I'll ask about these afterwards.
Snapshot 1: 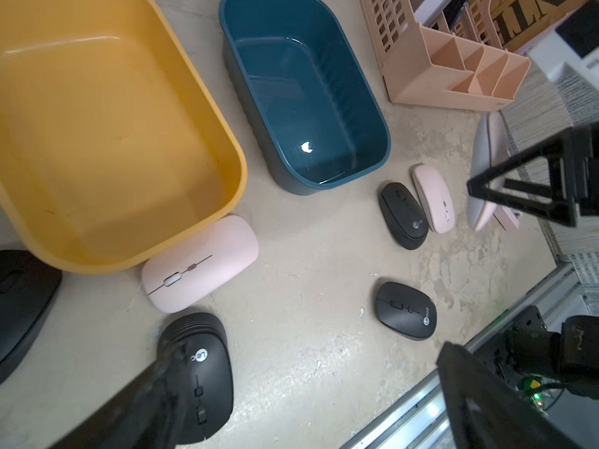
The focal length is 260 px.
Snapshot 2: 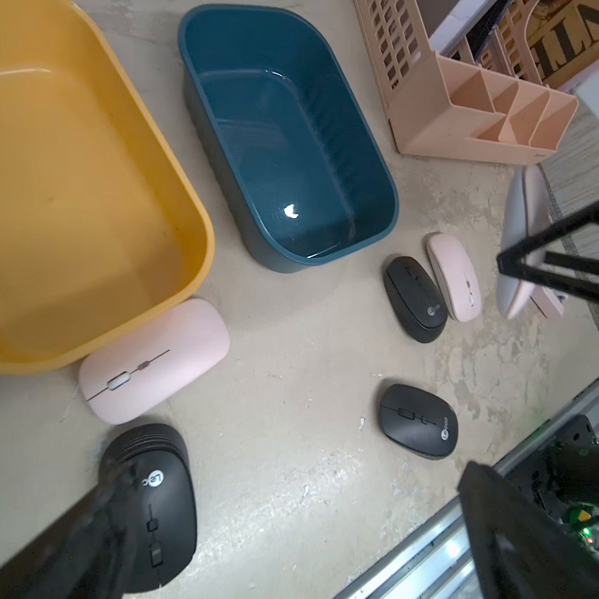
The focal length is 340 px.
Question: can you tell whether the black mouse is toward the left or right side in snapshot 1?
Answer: right

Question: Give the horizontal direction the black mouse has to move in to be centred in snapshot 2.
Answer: left

